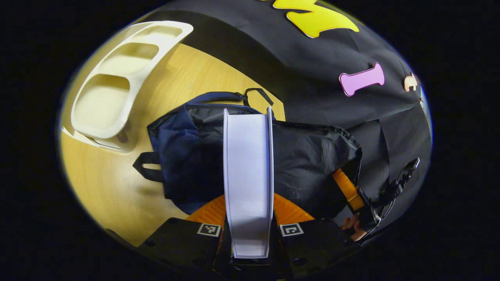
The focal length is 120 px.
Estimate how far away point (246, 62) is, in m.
0.381
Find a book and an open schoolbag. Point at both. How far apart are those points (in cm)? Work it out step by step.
Book: at (247, 184), depth ≈ 9.8 cm
Open schoolbag: at (308, 164), depth ≈ 22.1 cm
Difference in the image plane ≈ 11.7 cm
Depth difference = 22.1 − 9.8 = 12.3 cm
Straight-line distance = √(difference in the image plane² + depth difference²) = √(11.7² + 12.3²) = 17.0 cm
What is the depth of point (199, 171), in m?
0.221
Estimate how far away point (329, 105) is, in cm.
56.1
